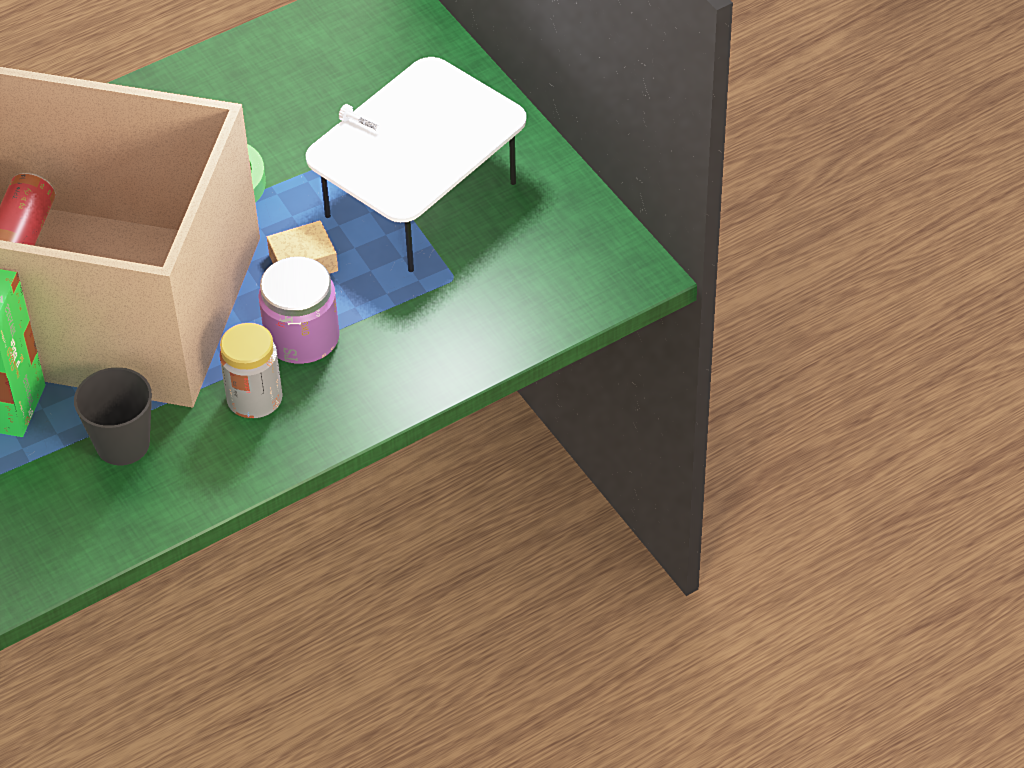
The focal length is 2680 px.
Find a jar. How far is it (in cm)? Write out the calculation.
Position in the image: (299, 309)
Edges: (292, 257), (305, 362)
Apparent span = √((305 - 292)² + (362 - 257)²) = 106 px
Real span ≈ 11.9 cm
Distance from the camera = focal length · real span / apparent span = 2680 · 11.9 / 106 = 300.9 cm
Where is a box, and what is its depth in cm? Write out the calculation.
Position in the image: (304, 245)
Edges: (273, 262), (331, 245)
Apparent span = √((331 - 273)² + (262 - 245)²) = 60 px
Real span ≈ 6.9 cm
Distance from the camera = focal length · real span / apparent span = 2680 · 6.9 / 60 = 308.2 cm
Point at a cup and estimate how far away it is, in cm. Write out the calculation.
Position in the image: (116, 413)
Edges: (113, 368), (113, 464)
Apparent span = 464 - 368 = 96 px
Real span ≈ 10.5 cm
Distance from the camera = focal length · real span / apparent span = 2680 · 10.5 / 96 = 293.1 cm
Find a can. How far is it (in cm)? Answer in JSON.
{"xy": [25, 208], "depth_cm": 303.1}
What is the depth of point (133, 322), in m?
2.885
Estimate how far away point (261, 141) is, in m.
3.239
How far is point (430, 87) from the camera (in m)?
3.138
